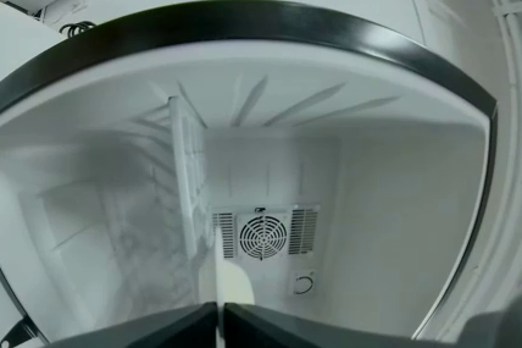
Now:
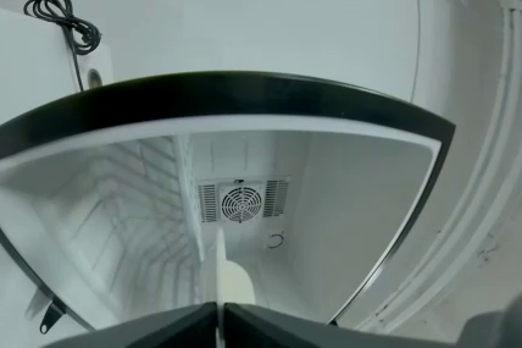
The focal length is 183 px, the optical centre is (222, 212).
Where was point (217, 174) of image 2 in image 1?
[235, 200]
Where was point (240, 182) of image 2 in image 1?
[262, 210]
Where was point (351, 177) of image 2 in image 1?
[394, 191]
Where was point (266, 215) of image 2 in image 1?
[292, 252]
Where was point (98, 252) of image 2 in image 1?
[89, 275]
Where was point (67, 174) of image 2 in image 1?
[69, 180]
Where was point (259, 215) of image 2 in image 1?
[283, 251]
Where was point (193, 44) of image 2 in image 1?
hidden
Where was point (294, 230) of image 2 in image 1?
[326, 270]
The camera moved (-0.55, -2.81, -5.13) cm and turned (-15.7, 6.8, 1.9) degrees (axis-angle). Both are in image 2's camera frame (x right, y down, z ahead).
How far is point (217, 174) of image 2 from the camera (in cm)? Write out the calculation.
Same point in image 1: (235, 200)
Lens distortion: small
Without the rotation = (235, 200) rotated by (15.7, -6.8, -1.9) degrees = (212, 147)
Disparity in y = 147 - 174 = -27 px
Pixels from centre = 147 - 212 = -65 px
Depth = (focal length * move down - pixels from centre * move ahead) / disparity = (183 * (-2.81) - (-65) * (-5.13)) / (-27) = (-514.23 - 333.45) / (-27) = -847.68 / (-27) = 31.4 cm
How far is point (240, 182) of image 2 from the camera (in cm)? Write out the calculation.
Same point in image 1: (262, 210)
Lens distortion: small
Without the rotation = (262, 210) rotated by (15.7, -6.8, -1.9) degrees = (240, 158)
Disparity in y = 158 - 182 = -24 px
Pixels from centre = 158 - 212 = -54 px
Depth = (focal length * move down - pixels from centre * move ahead) / disparity = (183 * (-2.81) - (-54) * (-5.13)) / (-24) = (-514.23 - 277.02) / (-24) = -791.25 / (-24) = 33.0 cm
